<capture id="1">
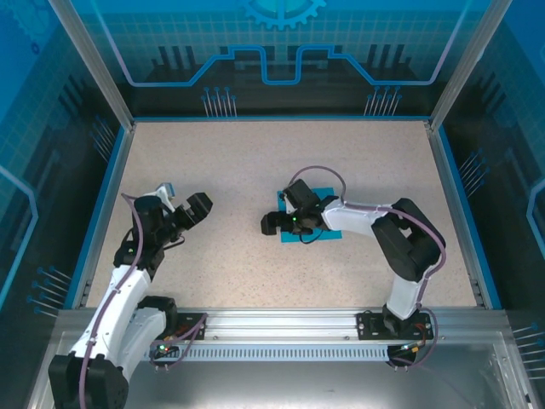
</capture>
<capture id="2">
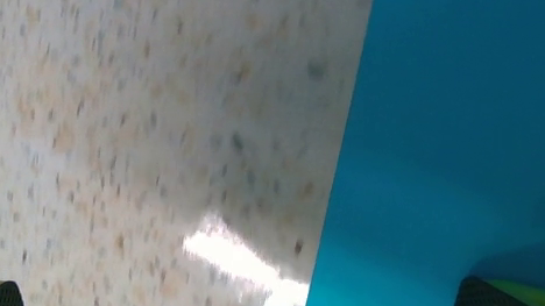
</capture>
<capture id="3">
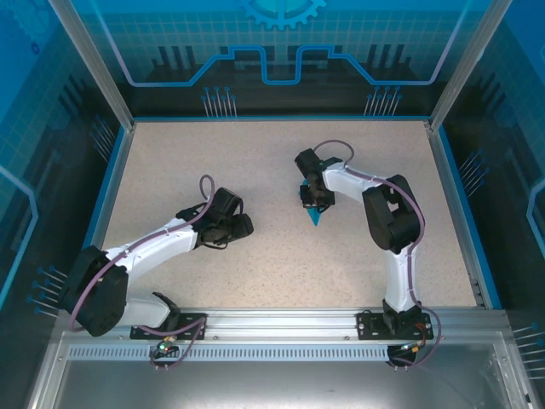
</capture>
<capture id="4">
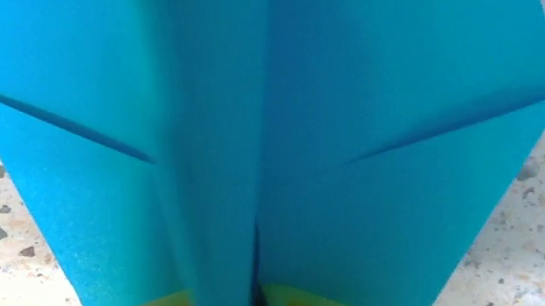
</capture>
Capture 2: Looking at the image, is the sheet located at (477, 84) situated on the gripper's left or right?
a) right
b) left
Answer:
a)
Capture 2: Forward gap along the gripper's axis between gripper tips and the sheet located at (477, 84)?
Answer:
1.5 cm
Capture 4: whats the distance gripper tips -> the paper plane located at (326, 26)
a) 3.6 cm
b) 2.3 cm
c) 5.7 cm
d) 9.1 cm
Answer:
c)
